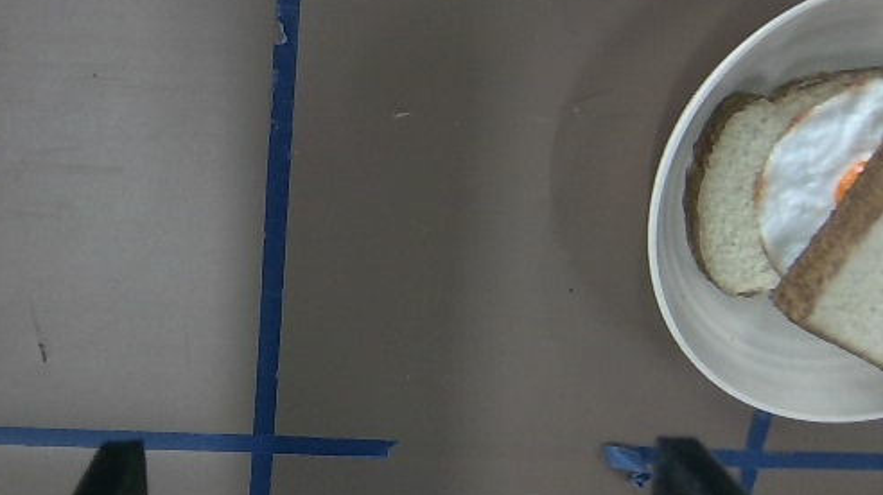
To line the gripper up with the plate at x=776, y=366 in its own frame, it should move 19 centimeters right and 6 centimeters down.
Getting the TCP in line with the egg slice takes 19 centimeters right and 4 centimeters up.
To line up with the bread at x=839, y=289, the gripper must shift right.
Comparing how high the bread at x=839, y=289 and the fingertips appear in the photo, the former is higher.
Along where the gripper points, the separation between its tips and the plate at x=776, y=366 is 22 centimeters.
